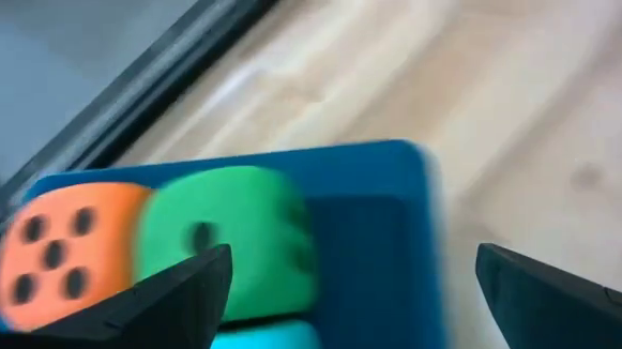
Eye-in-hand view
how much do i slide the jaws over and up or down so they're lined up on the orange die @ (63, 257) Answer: 150 millimetres left, then 38 millimetres down
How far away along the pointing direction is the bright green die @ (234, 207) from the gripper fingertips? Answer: about 64 millimetres
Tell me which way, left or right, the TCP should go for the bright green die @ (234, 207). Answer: left
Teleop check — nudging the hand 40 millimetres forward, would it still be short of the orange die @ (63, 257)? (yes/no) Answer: yes
